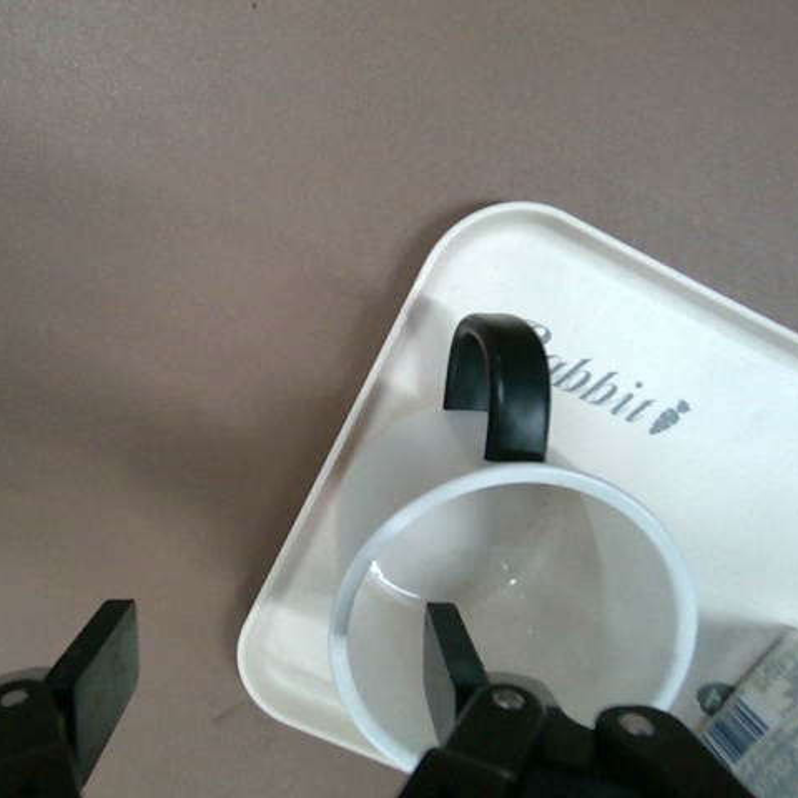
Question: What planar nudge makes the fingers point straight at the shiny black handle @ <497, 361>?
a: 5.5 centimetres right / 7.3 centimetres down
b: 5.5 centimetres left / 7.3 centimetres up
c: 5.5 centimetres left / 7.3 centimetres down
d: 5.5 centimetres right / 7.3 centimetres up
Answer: d

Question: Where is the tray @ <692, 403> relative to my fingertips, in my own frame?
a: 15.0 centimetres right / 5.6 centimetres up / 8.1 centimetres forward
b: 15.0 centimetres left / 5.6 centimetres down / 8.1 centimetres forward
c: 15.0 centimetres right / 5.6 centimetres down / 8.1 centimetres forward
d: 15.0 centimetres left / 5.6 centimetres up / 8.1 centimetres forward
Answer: a

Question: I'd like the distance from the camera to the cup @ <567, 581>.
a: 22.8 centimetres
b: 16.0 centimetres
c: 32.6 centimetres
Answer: a

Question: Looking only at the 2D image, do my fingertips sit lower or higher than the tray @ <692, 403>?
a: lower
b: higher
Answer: a

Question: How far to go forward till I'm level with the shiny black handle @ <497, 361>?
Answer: 0.5 centimetres

